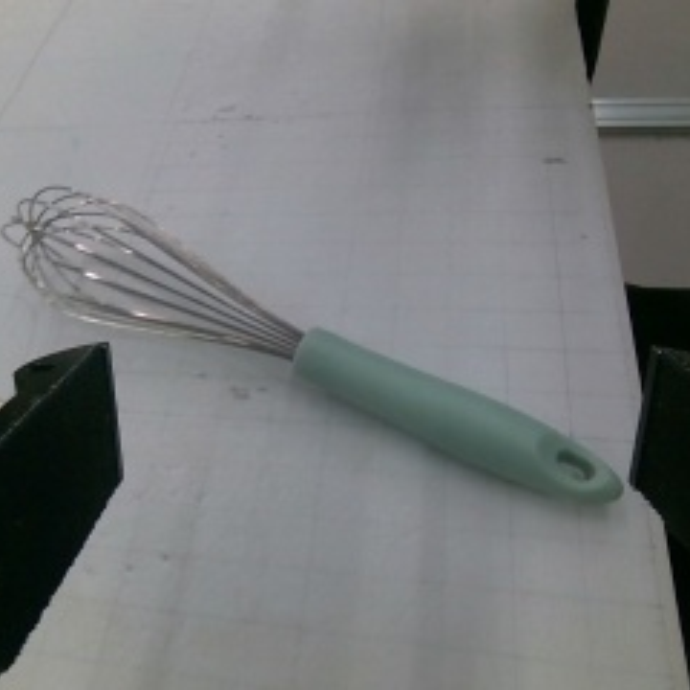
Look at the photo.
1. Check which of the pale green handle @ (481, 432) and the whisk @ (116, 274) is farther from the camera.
The whisk is further away.
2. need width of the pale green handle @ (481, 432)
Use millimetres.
25 millimeters wide.
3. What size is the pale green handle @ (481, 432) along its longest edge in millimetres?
It comes to about 126 millimeters.
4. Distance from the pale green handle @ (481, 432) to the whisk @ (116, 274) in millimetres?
That's roughly 201 millimeters.
